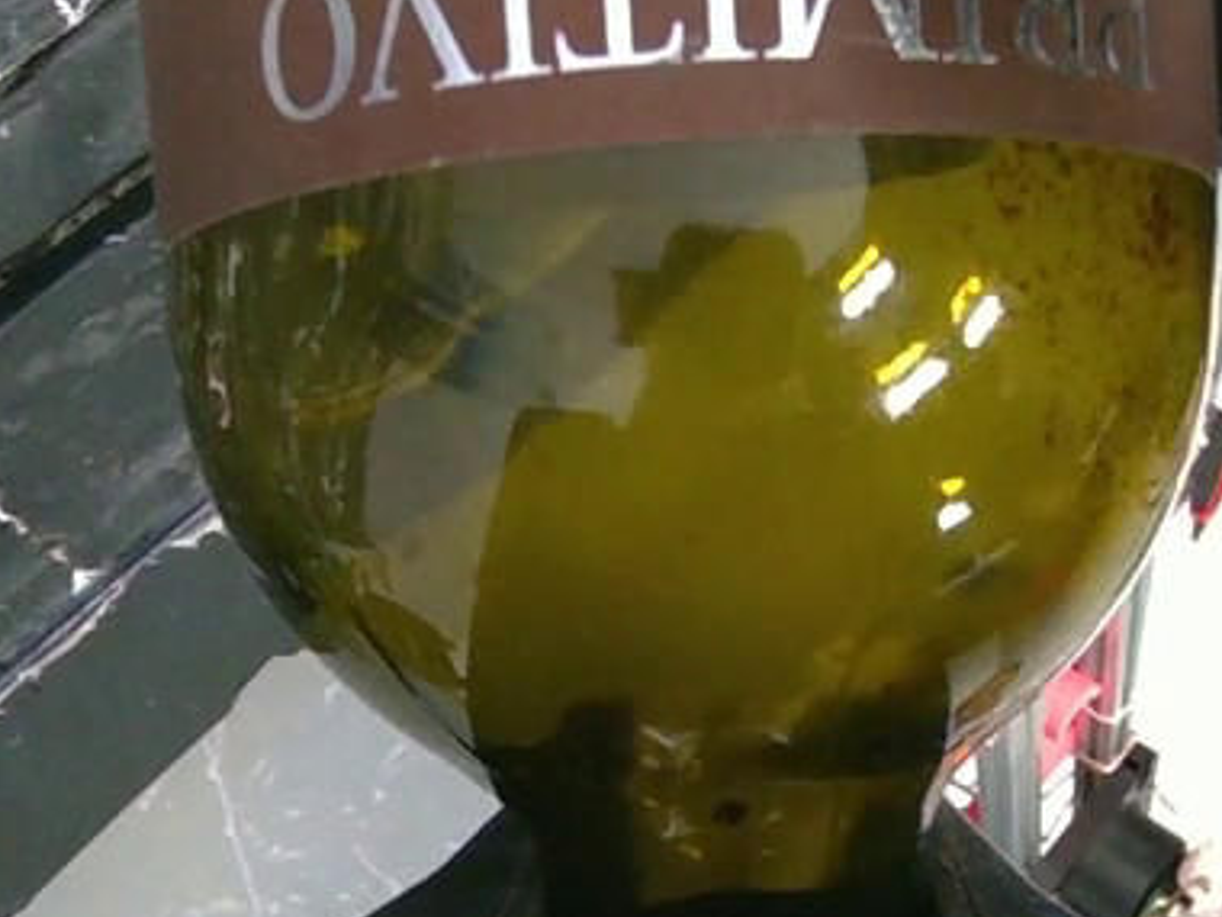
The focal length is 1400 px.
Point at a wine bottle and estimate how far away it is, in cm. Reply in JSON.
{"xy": [689, 130], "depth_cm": 6.9}
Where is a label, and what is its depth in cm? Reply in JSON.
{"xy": [432, 1], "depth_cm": 6.8}
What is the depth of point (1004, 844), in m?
0.915
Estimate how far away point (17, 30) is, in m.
0.233
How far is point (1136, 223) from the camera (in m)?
0.080
